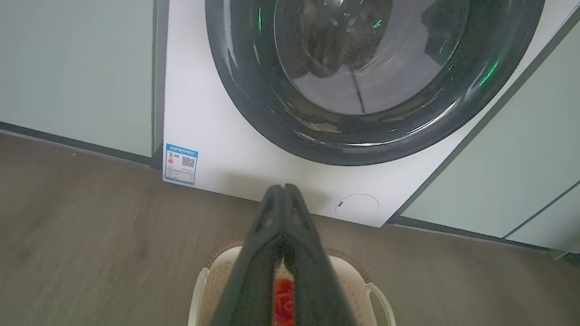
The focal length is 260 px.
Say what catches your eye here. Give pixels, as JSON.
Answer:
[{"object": "basket", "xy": [377, 307]}]

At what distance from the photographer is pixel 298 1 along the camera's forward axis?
1.318 feet

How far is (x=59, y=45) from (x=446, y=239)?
111.4cm

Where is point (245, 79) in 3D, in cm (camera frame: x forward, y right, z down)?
(44.4, -7.6, -14.1)

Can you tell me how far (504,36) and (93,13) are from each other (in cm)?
65.1

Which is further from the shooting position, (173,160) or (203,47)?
(173,160)

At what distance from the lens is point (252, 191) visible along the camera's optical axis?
667mm

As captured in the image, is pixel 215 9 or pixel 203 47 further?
pixel 203 47

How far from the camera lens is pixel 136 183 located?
2.119 ft

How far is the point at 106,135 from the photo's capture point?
56.9cm

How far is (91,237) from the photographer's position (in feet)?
1.704

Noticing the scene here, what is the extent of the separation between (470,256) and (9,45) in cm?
126.4

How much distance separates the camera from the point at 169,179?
25.24 inches

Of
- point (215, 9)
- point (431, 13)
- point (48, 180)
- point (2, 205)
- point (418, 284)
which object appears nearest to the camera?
point (215, 9)

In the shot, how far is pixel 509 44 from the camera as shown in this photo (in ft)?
1.313

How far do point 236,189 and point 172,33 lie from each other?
0.373 metres

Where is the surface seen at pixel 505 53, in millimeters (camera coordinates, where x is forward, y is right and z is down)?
(409, 345, -176)

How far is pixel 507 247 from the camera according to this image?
0.944 meters
